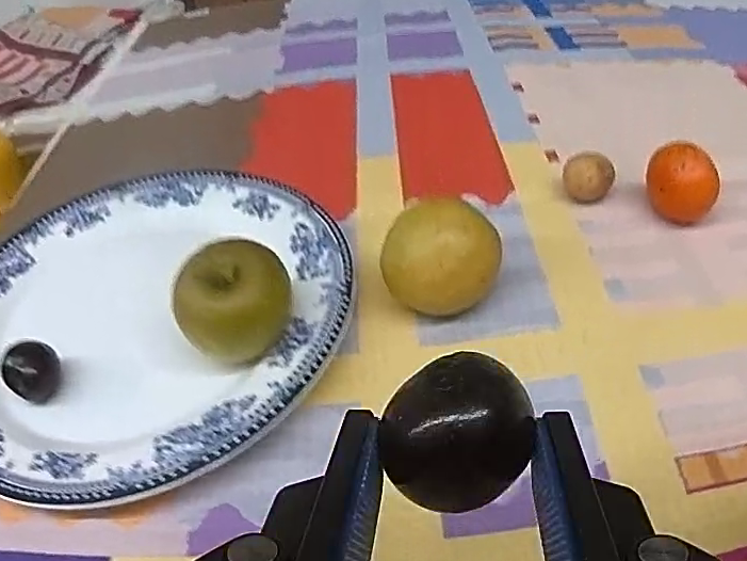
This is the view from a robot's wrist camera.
### True or false: from the camera, it is false that the small dark plum near (x=30, y=369) is right of the small brown fruit near (x=587, y=177)?
true

### If this picture were rotated 180 degrees, would the small dark plum near (x=30, y=369) end up to the left or right of the green apple near (x=232, y=300)?
right

### In a 1x2 grid whose cells are indexed by decreasing x, which cell contains the green apple near (x=232, y=300), column 1 or column 0?
column 1

